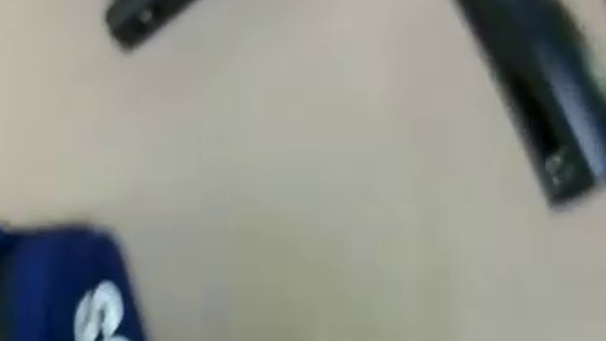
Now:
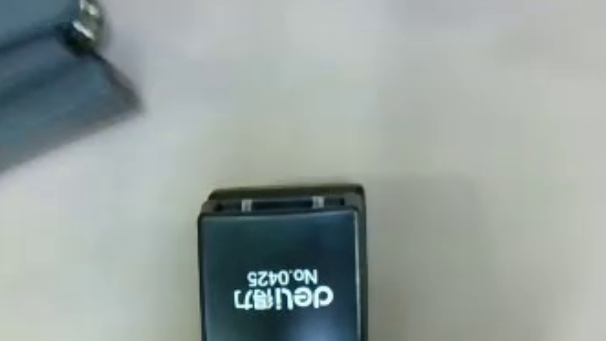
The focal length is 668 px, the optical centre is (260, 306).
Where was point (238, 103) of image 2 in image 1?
out of view
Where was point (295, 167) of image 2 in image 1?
out of view
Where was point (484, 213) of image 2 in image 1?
out of view
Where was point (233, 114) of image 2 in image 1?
out of view
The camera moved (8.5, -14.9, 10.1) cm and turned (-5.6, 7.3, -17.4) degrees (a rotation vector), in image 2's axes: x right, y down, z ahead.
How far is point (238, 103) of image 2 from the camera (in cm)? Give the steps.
Match in image 1: out of view, so can't triangulate
Depth ≈ 15.2 cm
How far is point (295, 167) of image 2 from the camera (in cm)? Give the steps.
Match in image 1: out of view, so can't triangulate
Depth ≈ 15.7 cm
